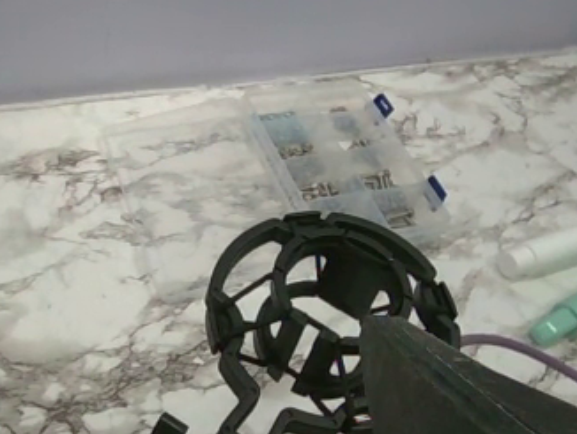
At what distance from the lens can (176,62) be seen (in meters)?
0.71

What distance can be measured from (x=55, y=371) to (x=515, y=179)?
1.677 feet

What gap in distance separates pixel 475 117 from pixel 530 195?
0.12m

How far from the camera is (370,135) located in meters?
0.74

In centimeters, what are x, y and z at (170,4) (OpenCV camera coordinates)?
(-11.3, -20.1, 65.5)

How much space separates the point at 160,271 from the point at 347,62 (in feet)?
1.22

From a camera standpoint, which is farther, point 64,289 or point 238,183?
point 238,183

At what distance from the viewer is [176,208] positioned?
623mm

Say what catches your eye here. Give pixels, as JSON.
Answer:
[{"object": "shock mount", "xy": [331, 312]}]

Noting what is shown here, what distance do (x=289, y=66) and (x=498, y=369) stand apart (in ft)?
1.27

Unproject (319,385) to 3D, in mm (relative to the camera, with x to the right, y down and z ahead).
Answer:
(11, 63, 259)

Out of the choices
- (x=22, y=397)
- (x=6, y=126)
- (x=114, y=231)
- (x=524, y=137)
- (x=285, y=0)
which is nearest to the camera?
(x=22, y=397)

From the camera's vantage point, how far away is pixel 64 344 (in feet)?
1.67

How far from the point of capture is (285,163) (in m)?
0.69

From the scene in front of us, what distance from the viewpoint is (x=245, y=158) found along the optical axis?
0.69 metres

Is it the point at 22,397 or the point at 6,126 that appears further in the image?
the point at 6,126

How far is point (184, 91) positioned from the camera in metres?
0.73

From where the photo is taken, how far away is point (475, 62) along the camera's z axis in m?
0.89
